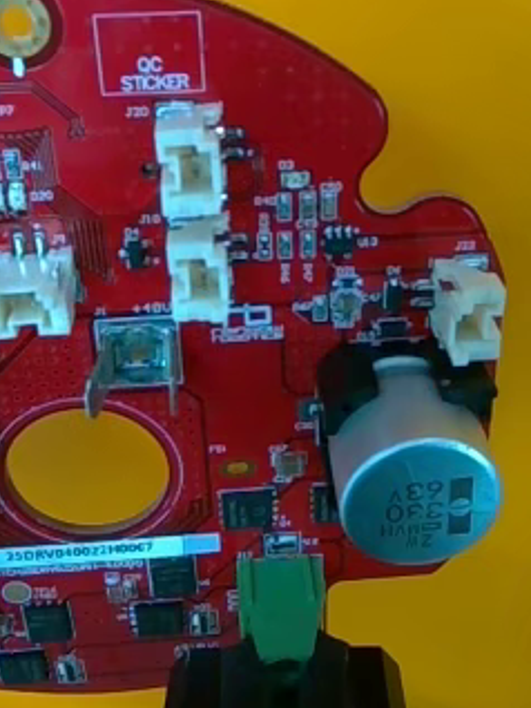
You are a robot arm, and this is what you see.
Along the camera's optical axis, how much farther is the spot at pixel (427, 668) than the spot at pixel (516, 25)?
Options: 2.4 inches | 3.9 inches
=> 2.4 inches
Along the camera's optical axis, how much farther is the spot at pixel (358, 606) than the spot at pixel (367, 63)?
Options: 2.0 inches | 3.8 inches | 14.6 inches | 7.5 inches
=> 2.0 inches
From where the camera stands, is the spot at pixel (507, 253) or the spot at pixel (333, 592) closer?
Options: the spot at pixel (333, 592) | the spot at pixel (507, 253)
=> the spot at pixel (507, 253)
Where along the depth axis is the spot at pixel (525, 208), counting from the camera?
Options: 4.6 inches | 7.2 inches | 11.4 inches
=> 4.6 inches
